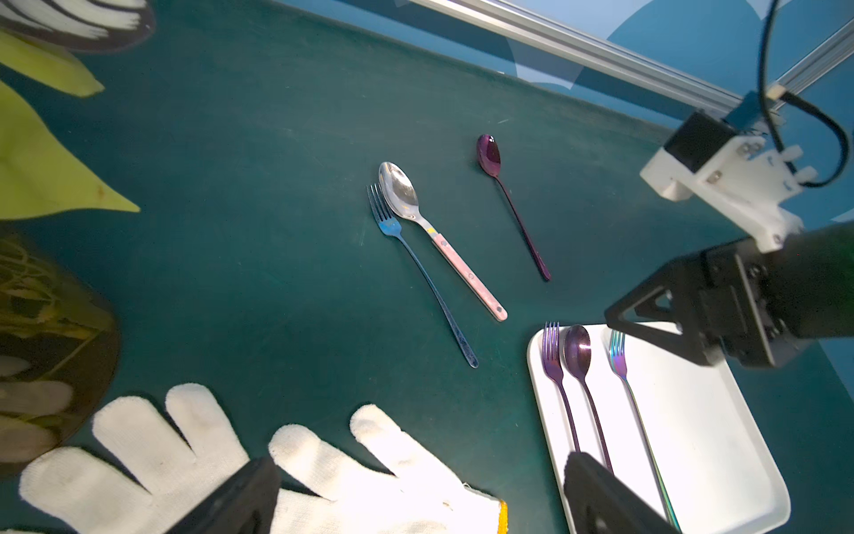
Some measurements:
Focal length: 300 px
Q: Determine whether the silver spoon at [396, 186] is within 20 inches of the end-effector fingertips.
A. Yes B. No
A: A. Yes
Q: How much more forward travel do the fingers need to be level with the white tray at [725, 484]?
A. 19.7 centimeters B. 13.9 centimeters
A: B. 13.9 centimeters
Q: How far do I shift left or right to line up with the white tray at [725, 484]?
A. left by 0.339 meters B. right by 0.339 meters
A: B. right by 0.339 meters
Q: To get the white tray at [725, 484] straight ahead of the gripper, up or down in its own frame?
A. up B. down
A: B. down
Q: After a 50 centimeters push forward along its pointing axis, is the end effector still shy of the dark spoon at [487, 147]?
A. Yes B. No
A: B. No
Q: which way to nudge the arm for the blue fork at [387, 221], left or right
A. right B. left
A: B. left
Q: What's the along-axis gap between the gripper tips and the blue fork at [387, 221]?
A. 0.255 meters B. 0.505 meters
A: A. 0.255 meters
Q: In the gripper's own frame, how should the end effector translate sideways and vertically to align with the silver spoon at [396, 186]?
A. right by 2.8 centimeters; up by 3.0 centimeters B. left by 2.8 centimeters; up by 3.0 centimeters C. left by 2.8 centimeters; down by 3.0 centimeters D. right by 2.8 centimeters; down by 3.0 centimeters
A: B. left by 2.8 centimeters; up by 3.0 centimeters
